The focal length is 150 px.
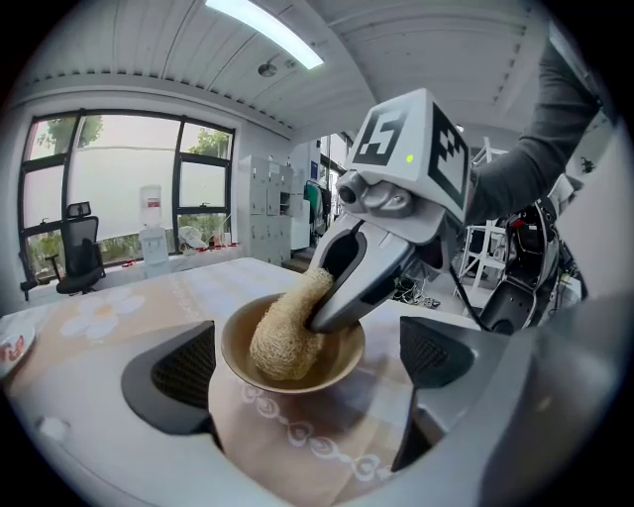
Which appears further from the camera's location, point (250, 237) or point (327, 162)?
point (327, 162)

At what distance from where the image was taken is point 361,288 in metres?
0.112

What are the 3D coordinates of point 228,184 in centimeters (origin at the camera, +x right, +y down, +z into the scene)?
(-145.6, -116.1, 229.3)

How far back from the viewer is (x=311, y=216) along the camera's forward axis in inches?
133.67

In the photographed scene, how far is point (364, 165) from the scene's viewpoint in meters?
0.120

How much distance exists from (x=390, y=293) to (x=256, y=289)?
240 millimetres

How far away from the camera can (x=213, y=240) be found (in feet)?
7.076

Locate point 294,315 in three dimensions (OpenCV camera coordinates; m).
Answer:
(-0.015, 0.055, 0.122)

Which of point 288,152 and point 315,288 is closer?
point 315,288

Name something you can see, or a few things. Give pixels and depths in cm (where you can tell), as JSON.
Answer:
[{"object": "bowl", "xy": [337, 374]}, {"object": "loofah", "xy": [286, 337], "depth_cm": 10.9}]

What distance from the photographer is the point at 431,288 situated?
6.018ft

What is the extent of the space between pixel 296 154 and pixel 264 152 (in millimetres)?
913

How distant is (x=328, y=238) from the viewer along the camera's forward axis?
155mm

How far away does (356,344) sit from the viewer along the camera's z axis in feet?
0.341

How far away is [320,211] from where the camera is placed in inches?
138.08

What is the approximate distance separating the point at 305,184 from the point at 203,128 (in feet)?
7.630

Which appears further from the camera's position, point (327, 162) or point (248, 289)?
point (327, 162)

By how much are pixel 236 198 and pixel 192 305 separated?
2.488m
